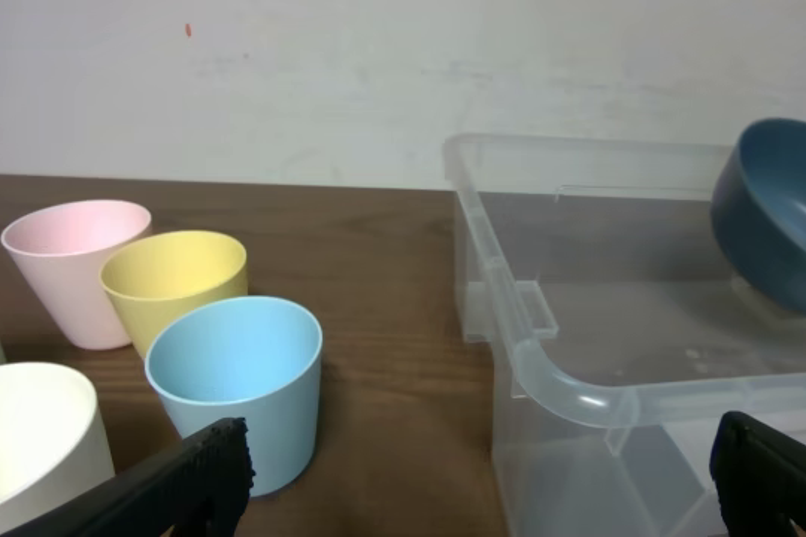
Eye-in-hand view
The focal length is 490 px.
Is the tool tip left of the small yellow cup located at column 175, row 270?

No.

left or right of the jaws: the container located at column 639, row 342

Right.

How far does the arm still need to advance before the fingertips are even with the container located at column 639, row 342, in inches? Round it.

10 inches.

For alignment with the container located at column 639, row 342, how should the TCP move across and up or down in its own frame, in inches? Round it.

Right: 5 inches / down: 6 inches.

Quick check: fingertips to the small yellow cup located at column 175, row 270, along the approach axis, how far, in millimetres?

210 millimetres.

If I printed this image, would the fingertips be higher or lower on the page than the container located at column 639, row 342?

Lower.

